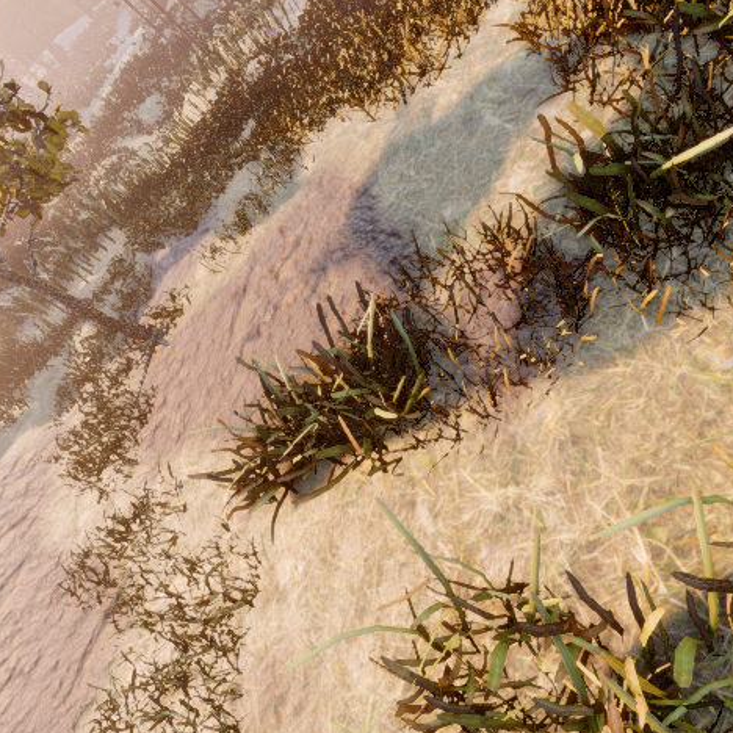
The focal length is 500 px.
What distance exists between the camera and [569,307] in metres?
4.46

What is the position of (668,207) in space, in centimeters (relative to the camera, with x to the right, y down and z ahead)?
(236, -124, 381)

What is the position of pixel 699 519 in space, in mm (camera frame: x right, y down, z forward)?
(1725, 789, 2531)

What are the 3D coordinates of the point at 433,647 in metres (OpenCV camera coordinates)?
(0.49, 2.06, 3.68)

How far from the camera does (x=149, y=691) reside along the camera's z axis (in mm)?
5404

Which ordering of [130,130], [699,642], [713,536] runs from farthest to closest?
[130,130] → [713,536] → [699,642]

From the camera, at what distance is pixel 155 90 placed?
28.6 m

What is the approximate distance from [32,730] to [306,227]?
301 inches

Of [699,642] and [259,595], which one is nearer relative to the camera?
[699,642]

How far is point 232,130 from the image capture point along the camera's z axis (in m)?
15.8

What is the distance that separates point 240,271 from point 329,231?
2.34 m

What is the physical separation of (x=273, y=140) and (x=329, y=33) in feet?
28.9

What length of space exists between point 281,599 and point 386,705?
163 cm

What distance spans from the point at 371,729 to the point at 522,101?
6.78 m

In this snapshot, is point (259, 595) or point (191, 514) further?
point (191, 514)

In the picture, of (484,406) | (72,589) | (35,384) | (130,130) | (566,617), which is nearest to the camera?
(566,617)

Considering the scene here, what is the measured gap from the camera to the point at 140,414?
896 cm

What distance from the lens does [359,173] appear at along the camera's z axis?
8005 mm

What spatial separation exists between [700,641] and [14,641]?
8.73 m

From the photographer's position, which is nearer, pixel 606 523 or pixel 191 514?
pixel 606 523

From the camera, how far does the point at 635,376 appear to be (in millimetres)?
3826

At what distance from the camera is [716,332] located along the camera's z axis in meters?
3.56

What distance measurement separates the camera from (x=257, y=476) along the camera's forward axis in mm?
5856
